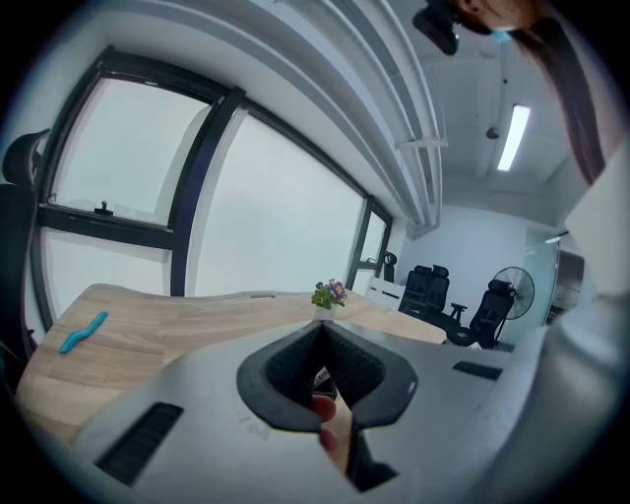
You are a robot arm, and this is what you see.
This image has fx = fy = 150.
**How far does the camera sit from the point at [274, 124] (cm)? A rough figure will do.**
78

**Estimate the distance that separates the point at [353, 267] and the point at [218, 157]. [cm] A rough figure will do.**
163

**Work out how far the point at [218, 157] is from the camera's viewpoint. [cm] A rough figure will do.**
65

